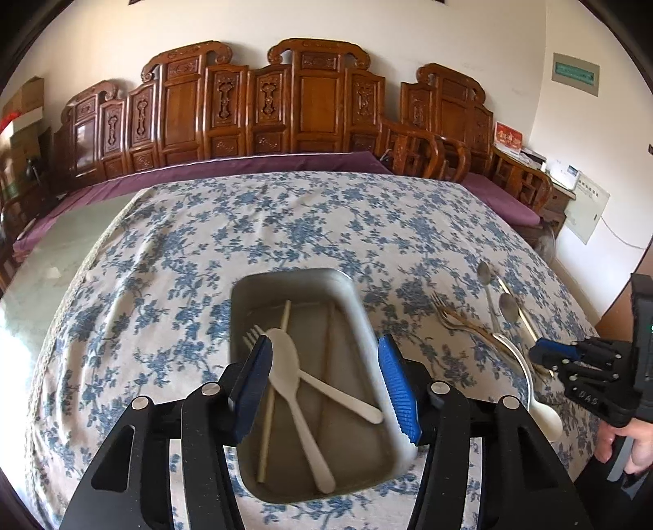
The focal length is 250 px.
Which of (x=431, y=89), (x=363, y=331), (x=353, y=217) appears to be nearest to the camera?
(x=363, y=331)

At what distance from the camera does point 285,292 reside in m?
0.27

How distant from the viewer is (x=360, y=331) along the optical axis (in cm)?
24.3

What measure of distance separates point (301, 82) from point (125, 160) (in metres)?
1.04

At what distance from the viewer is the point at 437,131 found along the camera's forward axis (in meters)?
1.16

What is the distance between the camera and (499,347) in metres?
0.26

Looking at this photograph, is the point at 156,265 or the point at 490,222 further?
the point at 490,222

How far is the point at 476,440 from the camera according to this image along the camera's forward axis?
178mm

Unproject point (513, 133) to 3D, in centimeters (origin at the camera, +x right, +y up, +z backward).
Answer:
(131.0, 100.8, -116.6)

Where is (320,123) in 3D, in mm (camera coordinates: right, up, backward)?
(-30, 767, -1084)

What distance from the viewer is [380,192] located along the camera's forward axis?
22.20 inches

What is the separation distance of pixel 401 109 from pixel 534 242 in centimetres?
102.6

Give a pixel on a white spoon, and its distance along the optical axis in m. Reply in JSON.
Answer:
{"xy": [284, 369], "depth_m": 0.210}

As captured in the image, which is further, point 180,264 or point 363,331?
point 180,264

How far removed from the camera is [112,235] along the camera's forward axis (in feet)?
1.21

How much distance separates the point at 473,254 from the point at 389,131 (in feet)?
3.05

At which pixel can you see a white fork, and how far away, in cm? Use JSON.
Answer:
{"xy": [314, 379], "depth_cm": 21.7}

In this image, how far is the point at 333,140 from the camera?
44.87 inches

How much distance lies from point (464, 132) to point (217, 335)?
1648 mm

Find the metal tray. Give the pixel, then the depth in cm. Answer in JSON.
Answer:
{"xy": [359, 310], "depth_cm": 23.6}
